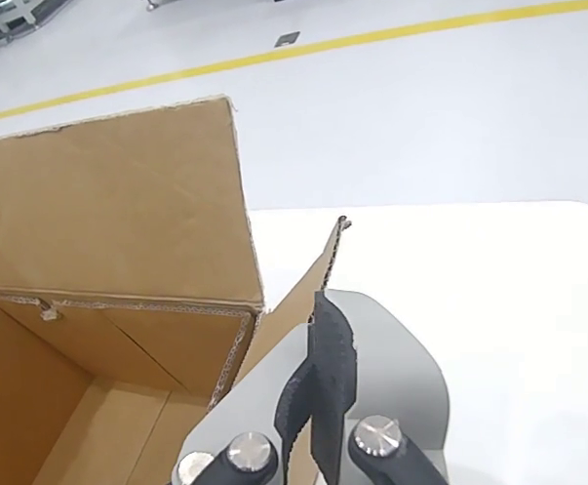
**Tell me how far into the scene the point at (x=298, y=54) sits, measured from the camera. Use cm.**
The point at (x=298, y=54) sits about 237.3 cm away.

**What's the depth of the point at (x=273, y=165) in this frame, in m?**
It's 1.829 m away.

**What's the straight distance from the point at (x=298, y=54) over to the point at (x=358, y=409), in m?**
It's about 2.459 m.

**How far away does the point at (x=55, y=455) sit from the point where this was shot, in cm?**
47.1 cm.

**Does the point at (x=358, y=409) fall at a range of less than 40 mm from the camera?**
No.

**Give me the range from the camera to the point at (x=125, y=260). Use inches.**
Depth: 13.1 in.

